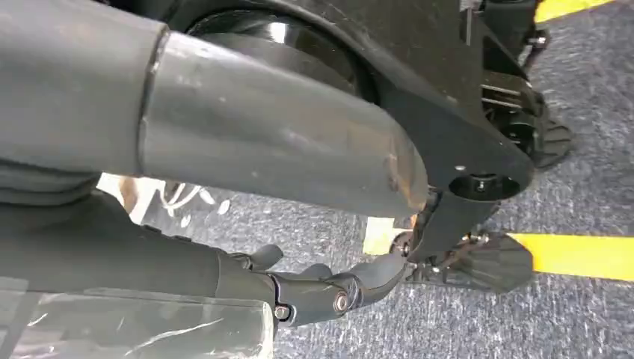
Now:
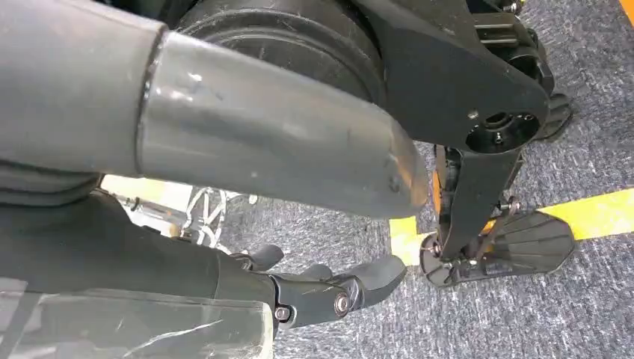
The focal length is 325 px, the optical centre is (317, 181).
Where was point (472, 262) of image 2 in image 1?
[436, 269]
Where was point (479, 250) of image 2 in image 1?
[445, 261]
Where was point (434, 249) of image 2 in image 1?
[404, 249]
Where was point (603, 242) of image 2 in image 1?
[557, 279]
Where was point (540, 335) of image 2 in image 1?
[477, 346]
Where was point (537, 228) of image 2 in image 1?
[503, 252]
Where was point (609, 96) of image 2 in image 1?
[610, 141]
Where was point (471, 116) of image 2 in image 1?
[458, 168]
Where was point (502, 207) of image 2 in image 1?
[471, 237]
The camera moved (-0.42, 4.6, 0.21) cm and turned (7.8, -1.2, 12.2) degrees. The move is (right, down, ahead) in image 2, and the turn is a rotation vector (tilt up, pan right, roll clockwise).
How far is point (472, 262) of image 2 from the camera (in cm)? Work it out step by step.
Match in image 1: (436, 269)
Lens distortion: small
Corrected for the turn = (436, 269) rotated by (-7.8, 1.2, -12.2) degrees = (471, 289)
Parallax in y = 289 - 262 = 27 px
Pixels from centre = 289 - 181 = 108 px
Depth = (focal length * move down - pixels from centre * move ahead) / parallax = (325 * 4.6 - 108 * 0.21) / 27 = (1495 - 22.68) / 27 = 1472.32 / 27 = 54.5 cm
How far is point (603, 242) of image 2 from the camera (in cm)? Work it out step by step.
Match in image 1: (557, 279)
Lens distortion: small
Corrected for the turn = (557, 279) rotated by (-7.8, 1.2, -12.2) degrees = (599, 273)
Parallax in y = 273 - 242 = 31 px
Pixels from centre = 273 - 181 = 92 px
Depth = (focal length * move down - pixels from centre * move ahead) / parallax = (325 * 4.6 - 92 * 0.21) / 31 = (1495 - 19.32) / 31 = 1475.68 / 31 = 47.6 cm
